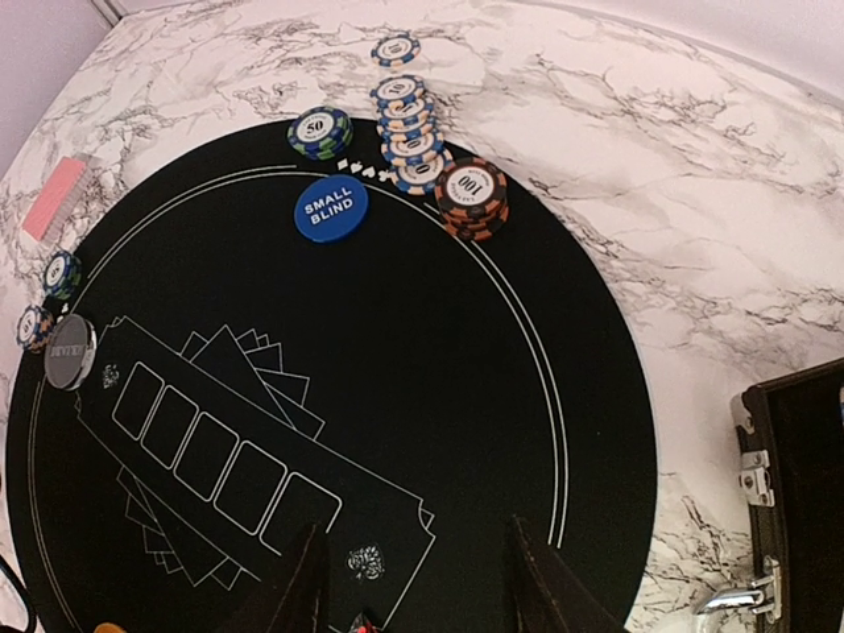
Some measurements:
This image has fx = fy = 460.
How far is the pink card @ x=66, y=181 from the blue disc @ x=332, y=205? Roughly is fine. 308 millimetres
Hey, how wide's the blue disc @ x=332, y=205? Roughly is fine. 49 millimetres
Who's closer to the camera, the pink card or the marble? the marble
